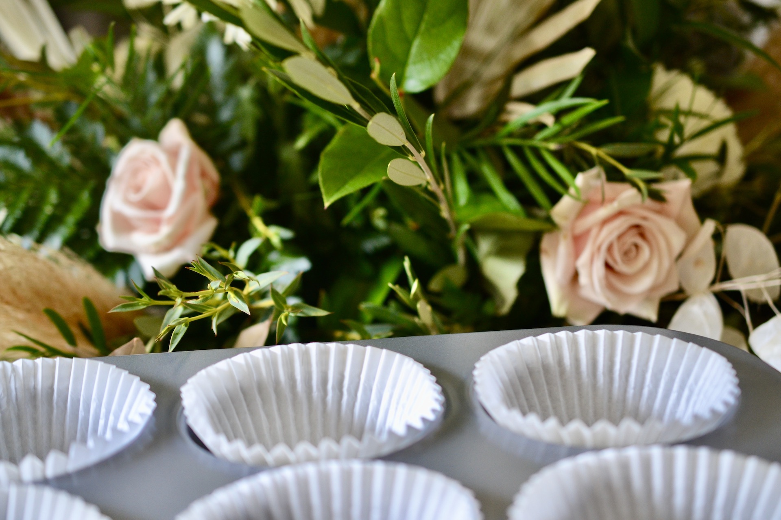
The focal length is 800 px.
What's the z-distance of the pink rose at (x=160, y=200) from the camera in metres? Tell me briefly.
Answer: Close to 0.291 m.
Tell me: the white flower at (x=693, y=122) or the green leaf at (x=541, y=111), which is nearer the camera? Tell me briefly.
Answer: Should be the green leaf.
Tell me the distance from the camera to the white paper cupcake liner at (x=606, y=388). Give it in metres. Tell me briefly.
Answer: Somewhere near 0.215 m.
